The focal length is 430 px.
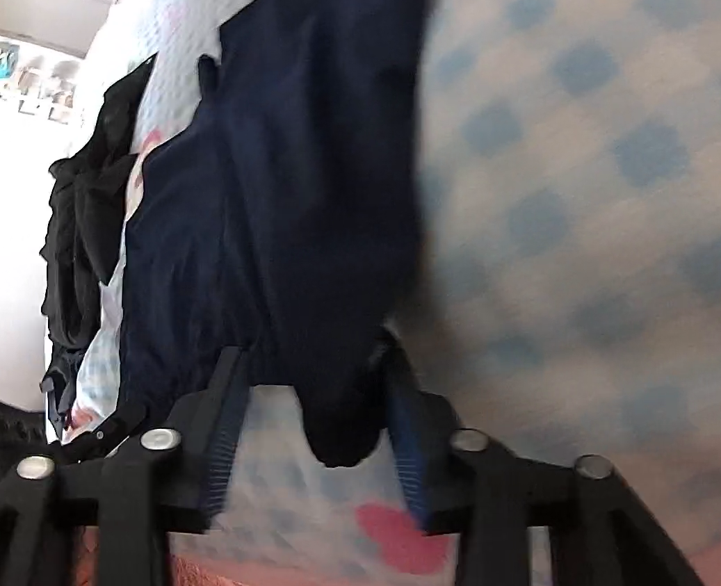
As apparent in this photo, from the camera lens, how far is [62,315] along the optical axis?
1.580ft

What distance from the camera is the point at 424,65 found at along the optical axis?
0.14 m

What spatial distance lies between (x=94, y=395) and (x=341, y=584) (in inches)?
13.87

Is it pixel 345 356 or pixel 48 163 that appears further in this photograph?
pixel 48 163

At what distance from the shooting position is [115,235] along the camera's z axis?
1.548ft

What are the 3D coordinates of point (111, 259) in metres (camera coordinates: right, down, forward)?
(-0.306, -0.036, 0.464)

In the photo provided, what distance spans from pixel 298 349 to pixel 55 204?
700 mm

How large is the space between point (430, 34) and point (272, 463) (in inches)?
8.16

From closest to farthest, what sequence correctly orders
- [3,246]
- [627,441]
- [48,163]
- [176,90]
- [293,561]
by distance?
[627,441]
[293,561]
[176,90]
[3,246]
[48,163]

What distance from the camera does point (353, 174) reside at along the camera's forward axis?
0.499 ft

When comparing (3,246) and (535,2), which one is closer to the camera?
(535,2)

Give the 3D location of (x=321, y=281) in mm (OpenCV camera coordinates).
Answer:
(-13, -4, 144)

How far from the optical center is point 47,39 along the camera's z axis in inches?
81.75

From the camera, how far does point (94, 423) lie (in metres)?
0.41

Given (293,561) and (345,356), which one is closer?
(345,356)

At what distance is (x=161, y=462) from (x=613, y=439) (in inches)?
4.14

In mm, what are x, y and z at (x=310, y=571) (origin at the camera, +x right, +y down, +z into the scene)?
(-20, 144, 184)

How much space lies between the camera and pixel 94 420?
41.1 cm

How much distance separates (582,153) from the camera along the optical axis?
0.319ft

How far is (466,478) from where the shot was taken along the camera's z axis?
7.3 cm

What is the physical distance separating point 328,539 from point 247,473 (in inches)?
2.62

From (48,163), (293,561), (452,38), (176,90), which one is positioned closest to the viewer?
(452,38)
